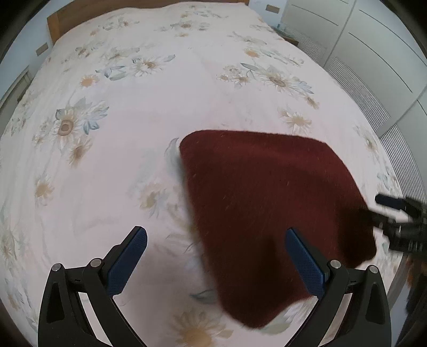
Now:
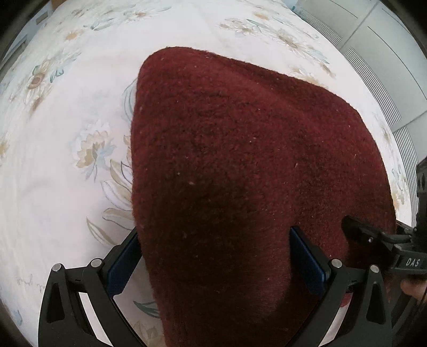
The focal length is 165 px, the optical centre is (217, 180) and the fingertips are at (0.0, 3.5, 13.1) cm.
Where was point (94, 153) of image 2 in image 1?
[153, 199]
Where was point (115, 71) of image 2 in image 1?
[150, 130]
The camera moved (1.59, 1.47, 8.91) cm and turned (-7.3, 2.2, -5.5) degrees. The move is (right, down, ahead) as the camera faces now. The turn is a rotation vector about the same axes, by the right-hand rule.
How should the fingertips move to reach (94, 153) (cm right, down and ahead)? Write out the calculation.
Match in image 1: (153, 199)
Lens distortion: too large to triangulate
Depth: about 11.6 cm
Right of the camera: about -11.1 cm
Down from the camera: about -2.4 cm
Offset = (right, down, depth) - fingertips = (-11.1, -2.4, 11.6) - (0.0, 3.5, 13.1) = (-11.1, -5.9, -1.5) cm
Is that point where the fingertips would close? no
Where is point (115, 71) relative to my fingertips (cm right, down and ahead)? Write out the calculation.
Match in image 1: (150, 130)
Lens distortion: too large to triangulate
Depth: about 13.6 cm
Right of the camera: about -12.3 cm
Down from the camera: about -13.1 cm
Offset = (right, down, depth) - fingertips = (-12.3, -13.1, 13.6) - (0.0, 3.5, 13.1) = (-12.3, -16.6, 0.5) cm
Is that point where the fingertips would close? no
